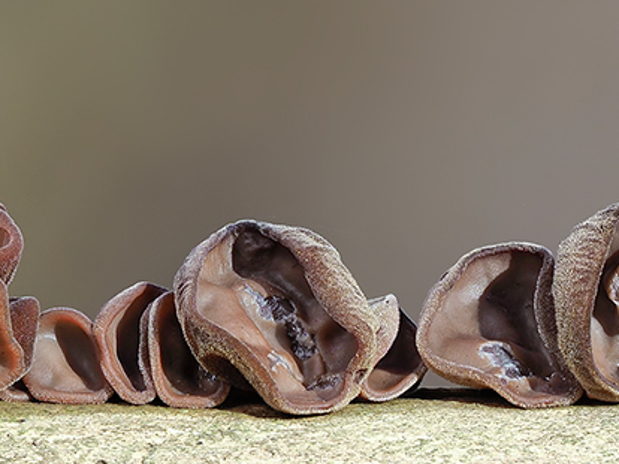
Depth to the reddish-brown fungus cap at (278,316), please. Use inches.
11.1 in
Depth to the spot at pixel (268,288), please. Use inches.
11.1 in
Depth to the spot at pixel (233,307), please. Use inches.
11.0 in
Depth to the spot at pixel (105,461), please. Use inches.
10.2 in
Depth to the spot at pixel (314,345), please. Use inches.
11.0 in
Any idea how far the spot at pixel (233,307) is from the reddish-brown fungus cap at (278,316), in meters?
0.007 m
